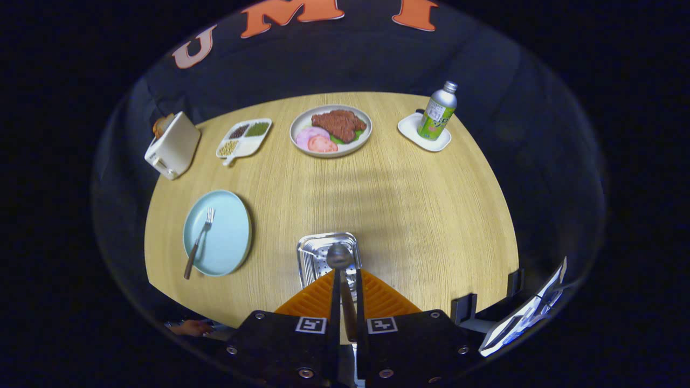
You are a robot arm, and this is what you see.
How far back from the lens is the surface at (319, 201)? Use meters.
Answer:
roughly 0.344 meters
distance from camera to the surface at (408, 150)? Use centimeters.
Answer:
roughly 40.2 centimeters
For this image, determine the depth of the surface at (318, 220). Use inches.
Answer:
roughly 12.9 inches
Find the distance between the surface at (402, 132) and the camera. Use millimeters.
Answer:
roughly 418 millimeters
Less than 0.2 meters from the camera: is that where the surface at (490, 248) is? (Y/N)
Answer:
N
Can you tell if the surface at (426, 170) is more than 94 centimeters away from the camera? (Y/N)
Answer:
N
